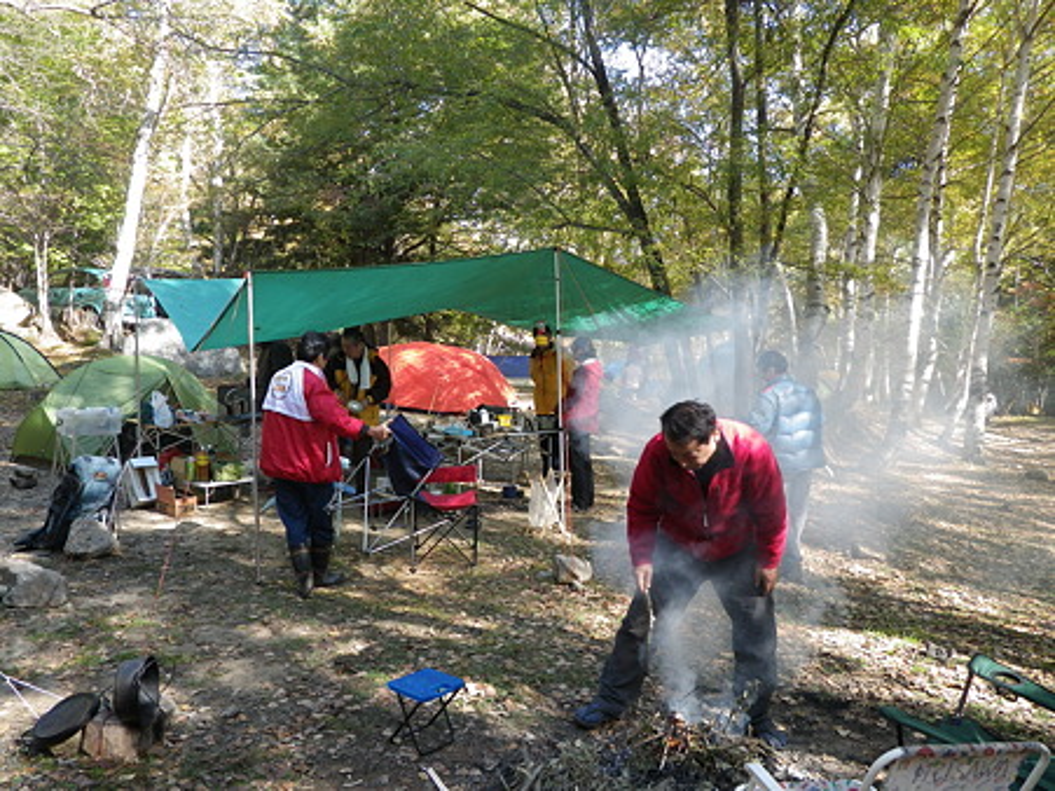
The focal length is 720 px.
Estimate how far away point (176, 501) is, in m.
6.307
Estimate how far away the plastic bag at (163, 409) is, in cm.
689.8
